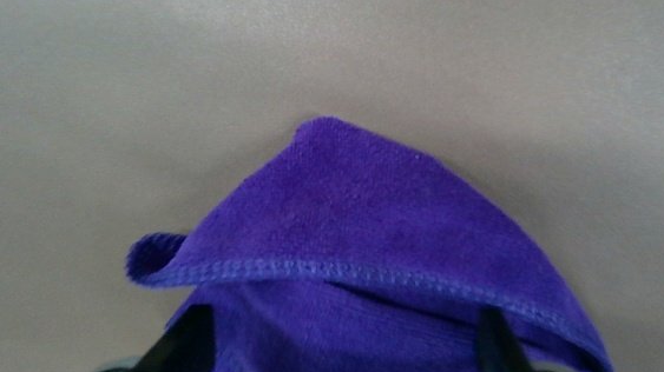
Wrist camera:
My hand camera: how far up or down to the cloth at column 347, row 267 from my aim?
1. 32 mm up 2. 32 mm down
-> 1
How far off is the cloth at column 347, row 267 from whoever took this picture?
1. 976 mm 2. 125 mm 3. 248 mm 4. 492 mm
-> 2
